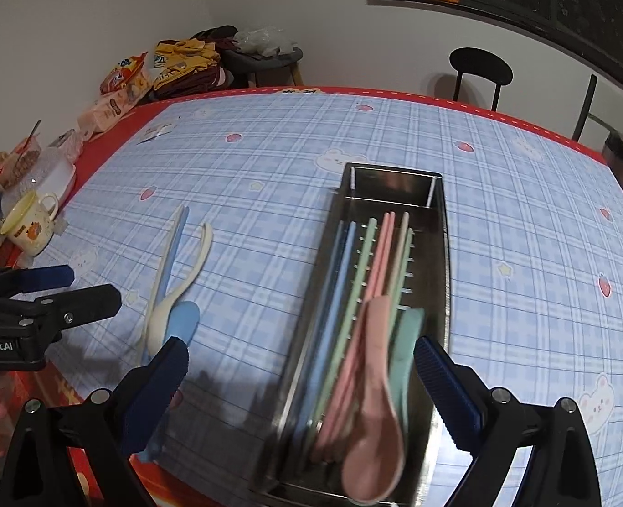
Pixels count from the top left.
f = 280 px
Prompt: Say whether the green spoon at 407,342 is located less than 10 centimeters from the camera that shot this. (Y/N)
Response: N

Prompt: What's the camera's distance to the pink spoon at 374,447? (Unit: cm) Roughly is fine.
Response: 14 centimeters

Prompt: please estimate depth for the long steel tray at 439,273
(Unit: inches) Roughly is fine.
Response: 8 inches

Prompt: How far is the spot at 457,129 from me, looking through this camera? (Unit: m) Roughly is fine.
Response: 0.37 meters

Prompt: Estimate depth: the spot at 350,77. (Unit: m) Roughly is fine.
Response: 1.08 meters

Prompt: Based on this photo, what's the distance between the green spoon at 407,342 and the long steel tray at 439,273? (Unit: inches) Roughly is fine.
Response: 2 inches

